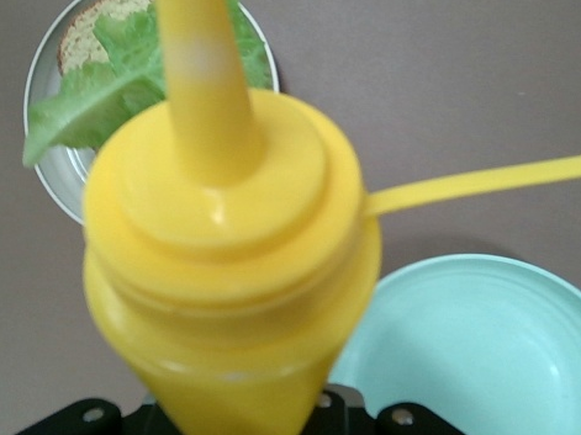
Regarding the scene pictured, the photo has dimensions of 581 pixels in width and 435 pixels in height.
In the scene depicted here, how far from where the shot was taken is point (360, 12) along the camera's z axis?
334 mm

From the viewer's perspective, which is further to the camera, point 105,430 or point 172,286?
point 105,430

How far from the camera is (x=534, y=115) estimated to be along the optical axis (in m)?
0.313

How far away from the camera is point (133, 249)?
0.071m

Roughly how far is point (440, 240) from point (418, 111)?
0.091 metres

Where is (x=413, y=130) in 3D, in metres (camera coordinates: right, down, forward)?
(0.086, -0.061, 0.329)

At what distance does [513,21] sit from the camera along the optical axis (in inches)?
12.37

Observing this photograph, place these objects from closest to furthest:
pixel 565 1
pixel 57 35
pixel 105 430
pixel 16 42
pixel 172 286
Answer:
pixel 172 286, pixel 105 430, pixel 565 1, pixel 57 35, pixel 16 42

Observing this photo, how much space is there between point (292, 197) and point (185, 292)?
2.1 cm

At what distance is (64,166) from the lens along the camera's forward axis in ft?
1.175

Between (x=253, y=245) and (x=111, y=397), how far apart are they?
1.195 ft

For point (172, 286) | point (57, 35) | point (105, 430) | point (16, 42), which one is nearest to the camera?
point (172, 286)

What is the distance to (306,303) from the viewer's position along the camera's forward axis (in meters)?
0.077

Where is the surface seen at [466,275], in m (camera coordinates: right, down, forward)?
(0.114, 0.037, 0.310)

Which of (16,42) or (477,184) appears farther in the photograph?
(16,42)

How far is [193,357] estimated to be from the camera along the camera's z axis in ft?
0.254

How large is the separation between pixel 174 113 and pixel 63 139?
27.6 cm

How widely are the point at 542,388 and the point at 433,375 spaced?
2.70 inches

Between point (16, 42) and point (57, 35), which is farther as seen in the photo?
point (16, 42)

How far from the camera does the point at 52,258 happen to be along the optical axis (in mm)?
386

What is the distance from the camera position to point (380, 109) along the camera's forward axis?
0.333m

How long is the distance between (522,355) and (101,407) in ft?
0.924

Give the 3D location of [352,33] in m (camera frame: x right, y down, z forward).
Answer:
(0.044, -0.132, 0.336)
